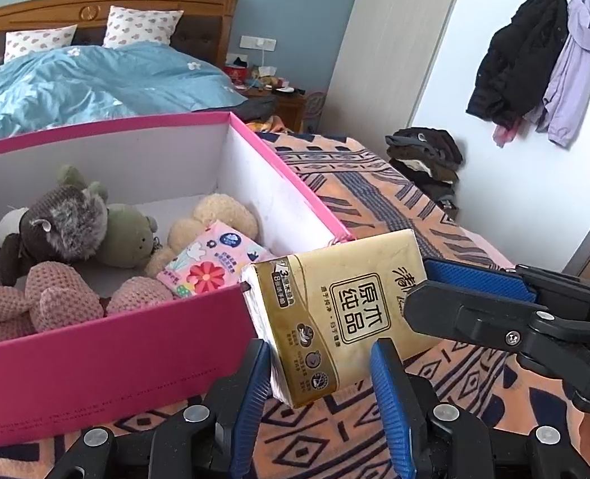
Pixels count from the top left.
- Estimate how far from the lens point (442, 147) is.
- about 144.2 centimeters
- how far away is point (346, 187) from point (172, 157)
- about 25.4 centimeters
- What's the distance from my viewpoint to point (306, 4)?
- about 188.4 centimeters
